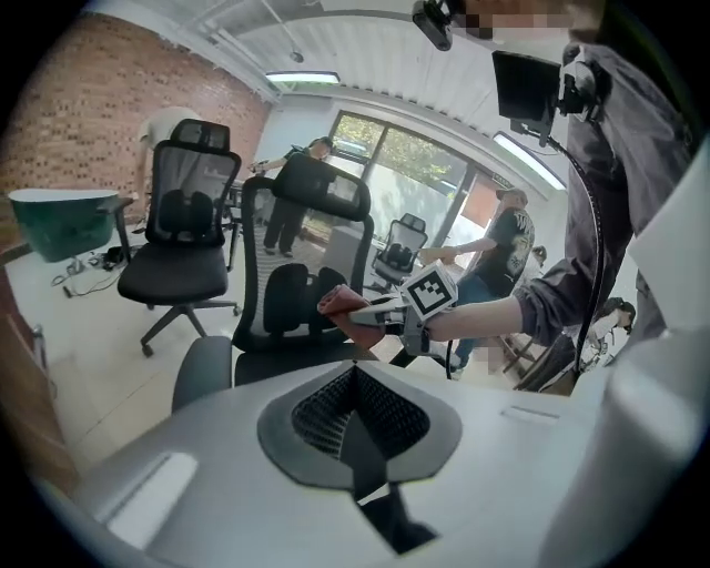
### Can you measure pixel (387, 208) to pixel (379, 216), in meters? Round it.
0.22 m or so.

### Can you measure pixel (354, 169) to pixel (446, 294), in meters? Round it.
3.28 m or so.

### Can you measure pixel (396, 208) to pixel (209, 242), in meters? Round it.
2.83 m or so.

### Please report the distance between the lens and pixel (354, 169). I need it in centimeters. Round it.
Roughly 277 cm.

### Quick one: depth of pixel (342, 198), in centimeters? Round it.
It's about 58 cm away.

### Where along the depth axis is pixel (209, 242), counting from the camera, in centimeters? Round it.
80 cm from the camera.

